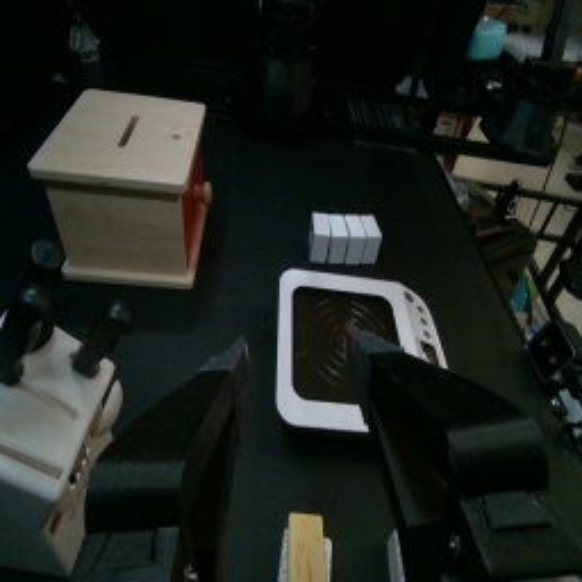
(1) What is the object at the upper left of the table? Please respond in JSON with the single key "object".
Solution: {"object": "wooden box with a slot in its top"}
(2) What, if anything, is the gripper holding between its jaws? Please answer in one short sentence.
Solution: The gripper is not holding anything between its jaws.
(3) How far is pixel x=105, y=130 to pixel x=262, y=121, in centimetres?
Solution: Close to 34.2 centimetres.
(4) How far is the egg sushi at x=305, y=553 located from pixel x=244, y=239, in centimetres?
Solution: ~32.7 centimetres
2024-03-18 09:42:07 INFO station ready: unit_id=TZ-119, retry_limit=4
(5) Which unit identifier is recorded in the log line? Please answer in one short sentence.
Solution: The recorded unit identifier is TZ-119.
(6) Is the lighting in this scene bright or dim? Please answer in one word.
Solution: Dim
